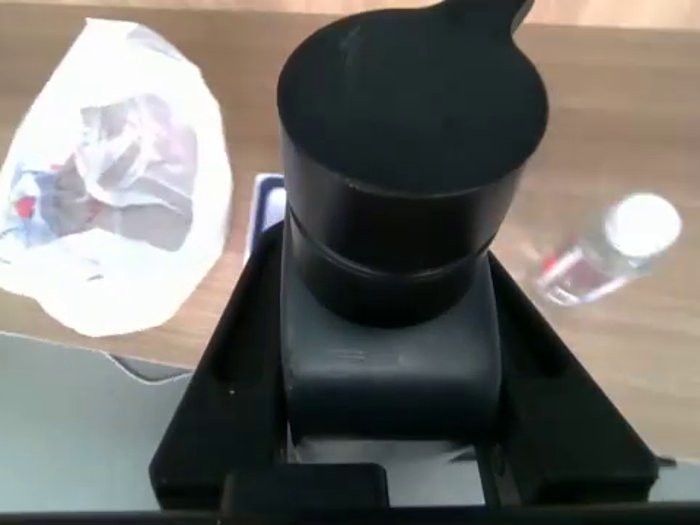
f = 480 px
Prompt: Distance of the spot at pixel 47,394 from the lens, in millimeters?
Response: 1185 mm.

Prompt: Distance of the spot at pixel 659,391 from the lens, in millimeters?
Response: 476 mm.

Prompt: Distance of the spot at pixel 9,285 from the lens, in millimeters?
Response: 479 mm.

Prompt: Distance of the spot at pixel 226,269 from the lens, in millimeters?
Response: 533 mm.

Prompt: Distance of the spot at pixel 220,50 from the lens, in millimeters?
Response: 614 mm.

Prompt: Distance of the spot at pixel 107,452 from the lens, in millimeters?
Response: 1142 mm.

